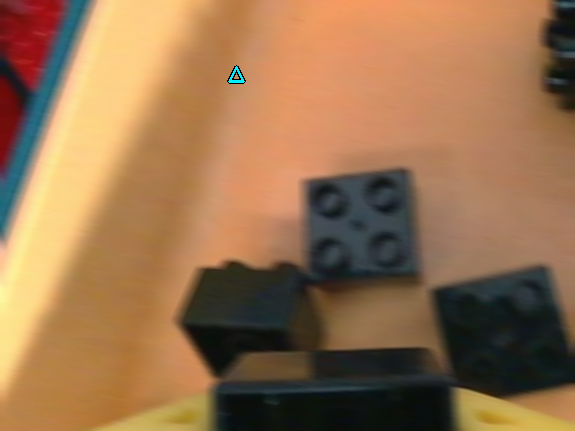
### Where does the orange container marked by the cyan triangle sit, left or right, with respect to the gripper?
Should be left.

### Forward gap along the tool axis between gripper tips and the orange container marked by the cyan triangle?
Around 5.1in forward.

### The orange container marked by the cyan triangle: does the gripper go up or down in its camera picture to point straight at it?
Move the hand up.

